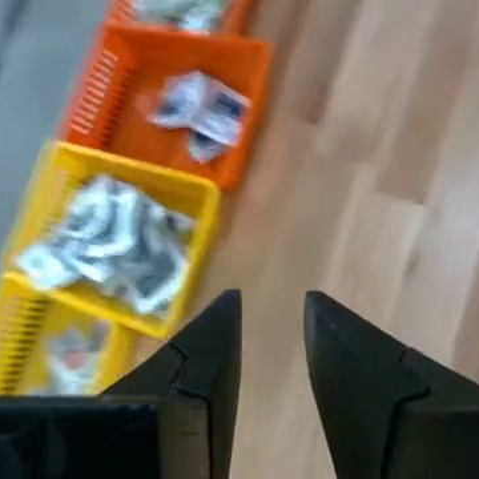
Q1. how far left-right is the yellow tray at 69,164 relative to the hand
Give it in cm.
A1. left: 14.6 centimetres

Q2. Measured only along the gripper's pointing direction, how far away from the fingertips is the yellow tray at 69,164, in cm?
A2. 25.8 centimetres

